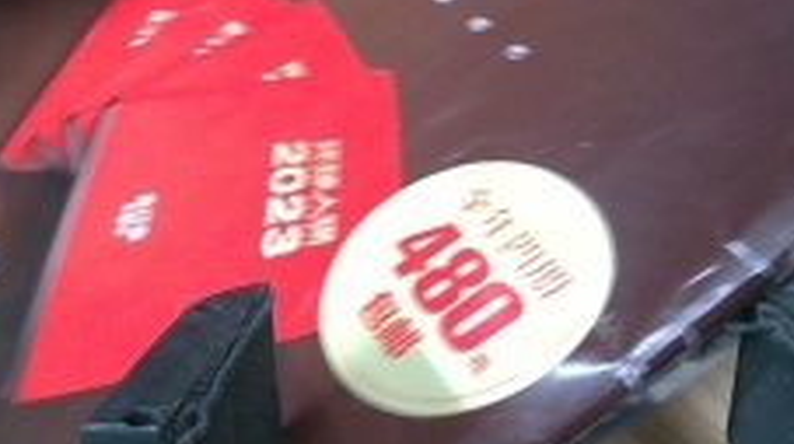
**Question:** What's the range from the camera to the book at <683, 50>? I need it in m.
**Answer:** 0.125

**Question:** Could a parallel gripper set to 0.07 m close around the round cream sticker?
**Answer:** yes

